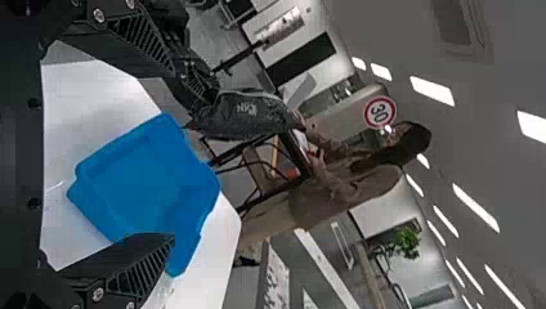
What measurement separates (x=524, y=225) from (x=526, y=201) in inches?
22.86

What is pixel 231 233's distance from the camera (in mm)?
816

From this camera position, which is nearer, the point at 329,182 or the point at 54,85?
the point at 54,85

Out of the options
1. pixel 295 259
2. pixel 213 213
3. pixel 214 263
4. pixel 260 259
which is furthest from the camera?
pixel 295 259

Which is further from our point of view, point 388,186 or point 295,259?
point 295,259

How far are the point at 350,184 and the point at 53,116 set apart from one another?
130.4cm

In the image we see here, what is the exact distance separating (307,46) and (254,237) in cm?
633.5

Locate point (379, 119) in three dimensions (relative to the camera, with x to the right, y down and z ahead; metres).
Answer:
(1.374, -0.461, 3.768)

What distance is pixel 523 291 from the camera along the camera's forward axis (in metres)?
4.865

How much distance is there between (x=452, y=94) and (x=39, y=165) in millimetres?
4297

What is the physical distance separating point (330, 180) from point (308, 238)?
314.1cm

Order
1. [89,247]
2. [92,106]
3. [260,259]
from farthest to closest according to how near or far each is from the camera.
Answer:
[260,259] → [92,106] → [89,247]

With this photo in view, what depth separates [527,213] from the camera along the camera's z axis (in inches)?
137.70

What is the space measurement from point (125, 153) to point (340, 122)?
6356 mm

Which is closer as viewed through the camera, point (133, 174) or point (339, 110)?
point (133, 174)

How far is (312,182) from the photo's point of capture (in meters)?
1.511

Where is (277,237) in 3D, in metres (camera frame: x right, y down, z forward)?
(0.001, 0.978, 3.239)

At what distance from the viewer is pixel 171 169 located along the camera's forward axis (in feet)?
2.278

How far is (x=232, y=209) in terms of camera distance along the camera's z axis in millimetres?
895

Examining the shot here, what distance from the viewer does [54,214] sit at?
402 millimetres

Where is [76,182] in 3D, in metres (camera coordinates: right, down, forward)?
(-0.297, 0.043, 0.410)

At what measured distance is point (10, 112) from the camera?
0.289ft

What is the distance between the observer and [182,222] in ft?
1.973
